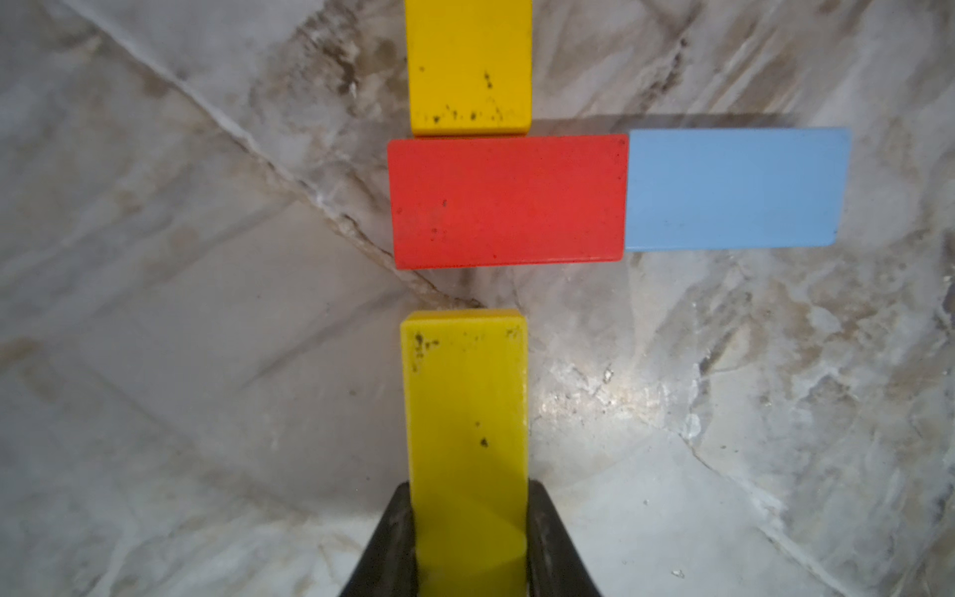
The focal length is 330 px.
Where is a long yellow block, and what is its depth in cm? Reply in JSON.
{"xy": [467, 440], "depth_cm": 7.7}
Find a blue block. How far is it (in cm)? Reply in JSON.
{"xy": [734, 189], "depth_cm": 8.7}
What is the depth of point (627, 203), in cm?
8.6
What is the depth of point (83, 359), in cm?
9.8
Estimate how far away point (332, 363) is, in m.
0.103
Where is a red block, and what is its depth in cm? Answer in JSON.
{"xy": [506, 201], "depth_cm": 8.4}
